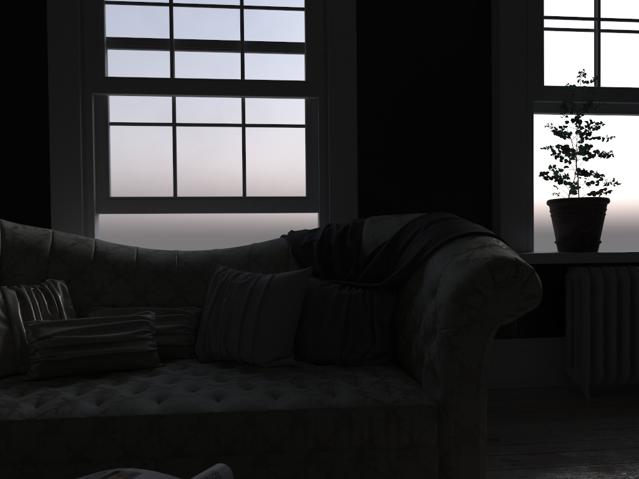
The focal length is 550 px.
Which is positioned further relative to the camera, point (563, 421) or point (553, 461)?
point (563, 421)

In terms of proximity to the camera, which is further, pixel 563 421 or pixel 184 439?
pixel 563 421

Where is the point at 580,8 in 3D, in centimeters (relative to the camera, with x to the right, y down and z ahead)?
(172, -160, 366)

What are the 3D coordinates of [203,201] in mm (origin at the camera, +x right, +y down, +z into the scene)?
(-721, -304, 3447)

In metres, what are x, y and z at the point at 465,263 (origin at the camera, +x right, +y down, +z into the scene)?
(0.55, 0.05, 2.06)

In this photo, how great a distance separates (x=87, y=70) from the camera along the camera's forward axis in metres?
3.31

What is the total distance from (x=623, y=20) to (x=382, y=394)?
3194mm

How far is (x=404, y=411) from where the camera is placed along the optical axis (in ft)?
6.42

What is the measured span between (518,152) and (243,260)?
1938 mm

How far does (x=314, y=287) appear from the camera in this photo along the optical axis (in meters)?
2.63

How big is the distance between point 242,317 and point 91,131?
167 centimetres

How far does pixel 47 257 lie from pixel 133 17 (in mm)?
1591

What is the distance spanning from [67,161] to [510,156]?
274 centimetres

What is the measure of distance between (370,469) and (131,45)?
279cm

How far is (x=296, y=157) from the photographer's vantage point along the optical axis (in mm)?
3529

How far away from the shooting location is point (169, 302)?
2788 mm

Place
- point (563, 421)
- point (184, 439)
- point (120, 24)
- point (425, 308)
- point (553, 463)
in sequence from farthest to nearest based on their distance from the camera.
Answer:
1. point (120, 24)
2. point (563, 421)
3. point (553, 463)
4. point (425, 308)
5. point (184, 439)

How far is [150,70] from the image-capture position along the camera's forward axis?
3372 millimetres

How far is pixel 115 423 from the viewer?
1867 millimetres

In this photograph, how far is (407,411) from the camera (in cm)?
196

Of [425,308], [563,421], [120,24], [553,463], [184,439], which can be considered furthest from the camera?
[120,24]

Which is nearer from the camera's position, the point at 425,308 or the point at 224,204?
the point at 425,308

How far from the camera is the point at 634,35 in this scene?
3.70 metres
